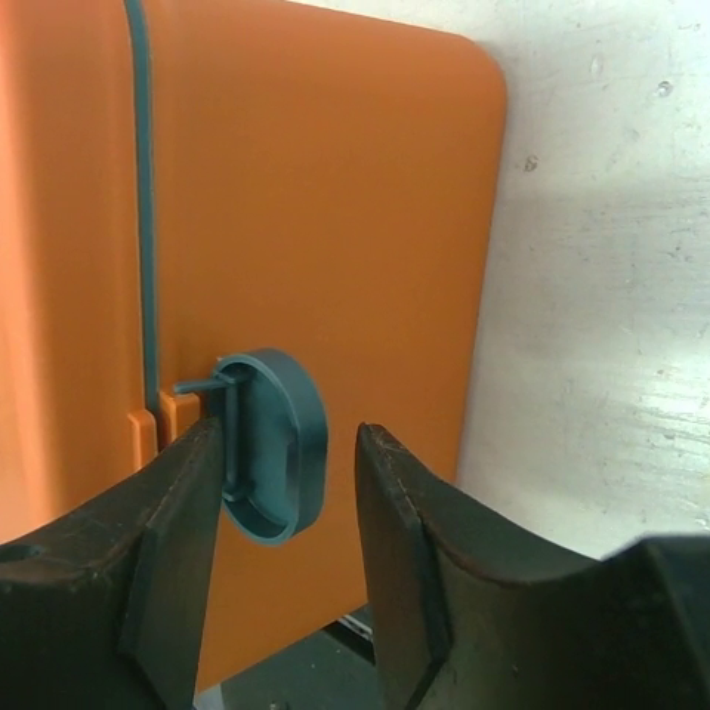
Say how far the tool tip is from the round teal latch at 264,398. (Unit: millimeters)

11 millimeters

